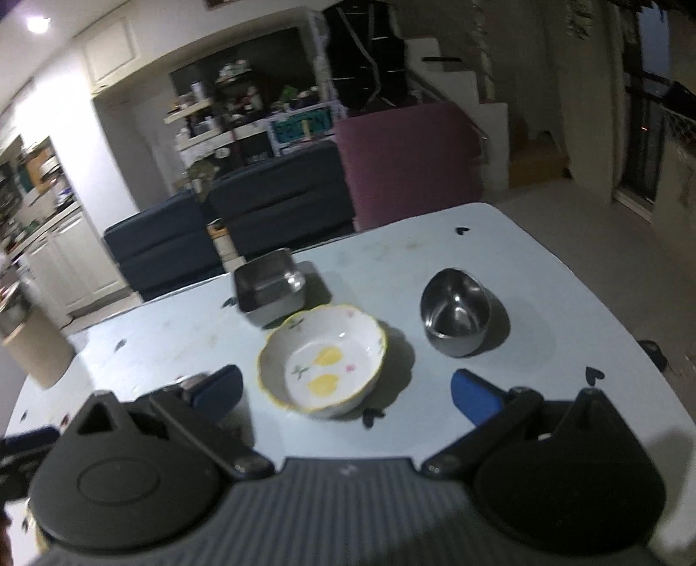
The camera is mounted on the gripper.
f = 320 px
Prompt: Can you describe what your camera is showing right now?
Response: My black gripper with blue pads is over a white table holding a patterned bowl and some metal containers, with chairs, shelves and a staircase behind it.

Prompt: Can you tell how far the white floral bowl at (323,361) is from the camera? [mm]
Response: 395 millimetres

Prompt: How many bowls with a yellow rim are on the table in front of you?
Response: Just one.

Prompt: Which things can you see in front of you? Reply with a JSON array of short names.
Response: ["white table", "patterned bowl", "metal containers", "dark chairs", "purplish-red chair", "stairs", "shelves", "white cabinets", "black gripper"]

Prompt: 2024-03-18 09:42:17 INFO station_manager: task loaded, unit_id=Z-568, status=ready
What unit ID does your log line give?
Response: The unit ID in the log line is Z-568.

